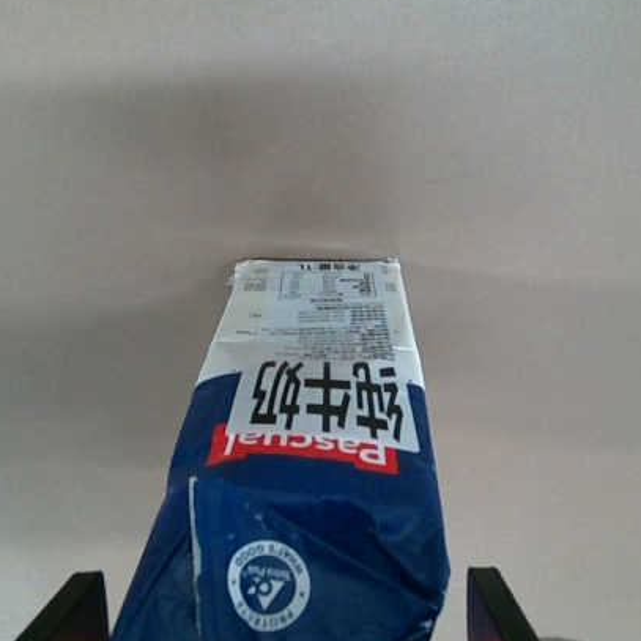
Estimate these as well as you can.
Right now, the carton seen at (311, 481) is 1.5in from the gripper tips.
